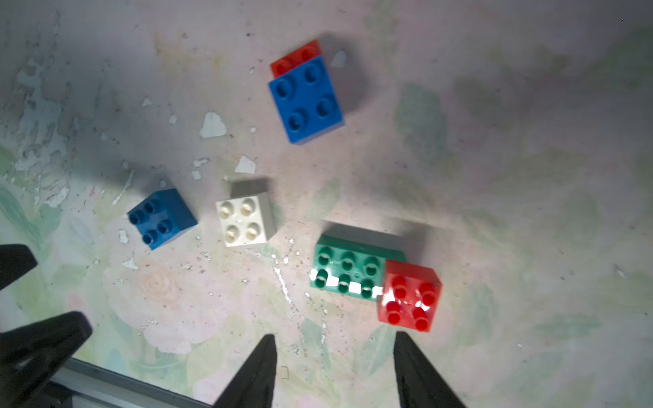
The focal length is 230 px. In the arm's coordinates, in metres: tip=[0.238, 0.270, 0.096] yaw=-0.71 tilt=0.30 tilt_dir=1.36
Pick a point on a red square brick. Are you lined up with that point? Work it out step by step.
Red square brick: pixel (410, 296)
Spot straight below the gripper: (344, 271)
Gap right in the picture ≈ 0.040 m
Gap up in the picture ≈ -0.005 m
Picture right, in the arm's axes = (cos(yaw), sin(yaw)) = (cos(-0.71), sin(-0.71)) = (0.758, -0.652)
Picture up, in the arm's axes = (-sin(yaw), cos(yaw)) = (0.652, 0.758)
Move = gap right × picture right + gap up × picture up = 0.040 × (0.758, -0.652) + (-0.005) × (0.652, 0.758) = (0.027, -0.030) m
Goal = tip + move = (0.238, 0.270) + (0.027, -0.030) = (0.265, 0.240) m
Distance to move = √(0.027² + (-0.030)²) = 0.040 m
Lined up (within 0.02 m)? 0.040 ≥ 0.02, so no
